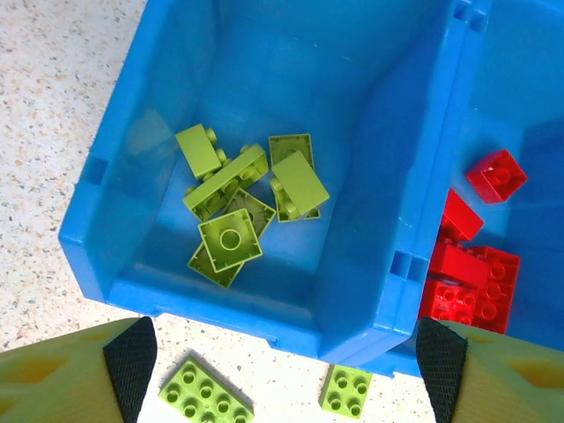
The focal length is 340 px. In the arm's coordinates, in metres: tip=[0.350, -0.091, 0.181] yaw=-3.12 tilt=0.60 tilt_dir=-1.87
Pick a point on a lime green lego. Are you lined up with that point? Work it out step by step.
Lime green lego: at (345, 388)
Spot straight below the gripper: (241, 277)
Error right in the picture ≈ 0.076 m
Error up in the picture ≈ -0.083 m
Picture right, in the arm's axes = (cos(yaw), sin(yaw)) = (cos(-3.12), sin(-3.12)) = (-1.000, -0.022)
Picture up, in the arm's axes = (-sin(yaw), cos(yaw)) = (0.022, -1.000)
Move = error right × picture right + error up × picture up = 0.076 × (-1.000, -0.022) + (-0.083) × (0.022, -1.000) = (-0.078, 0.081) m
New position = tip + move = (0.350, -0.091) + (-0.078, 0.081) = (0.272, -0.010) m
Length of the move = √((-0.078)² + 0.081²) = 0.112 m
Lined up (within 0.02 m)? 0.112 ≥ 0.02, so no
